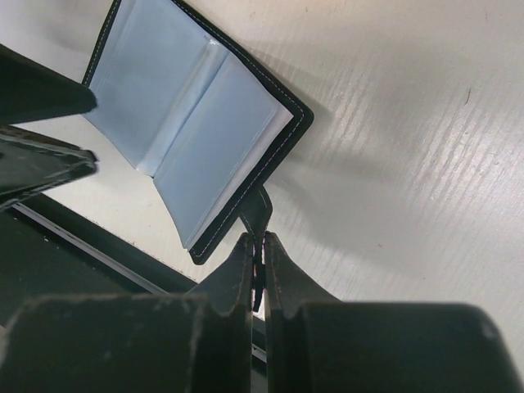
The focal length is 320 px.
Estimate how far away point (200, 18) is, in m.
0.177
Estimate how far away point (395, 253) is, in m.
0.171
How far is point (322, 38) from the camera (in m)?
0.161
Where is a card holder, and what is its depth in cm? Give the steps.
Pixel: (191, 110)
Edges: (133, 164), (231, 40)
Size in the image = √((231 − 133)² + (164 − 40)²) = 158 px
True size ≈ 10.0 cm
Distance = focal length × true size ÷ size in the image = 320 × 10.0 ÷ 158 = 20.3 cm
